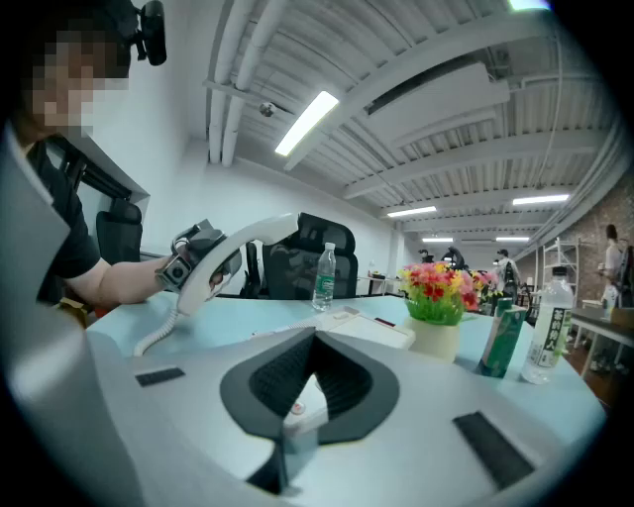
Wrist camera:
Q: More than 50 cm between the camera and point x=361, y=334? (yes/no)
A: No.
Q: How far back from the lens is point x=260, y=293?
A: That's 123.5 cm.
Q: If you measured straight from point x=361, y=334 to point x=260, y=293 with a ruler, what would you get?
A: Estimated: 112.4 cm.
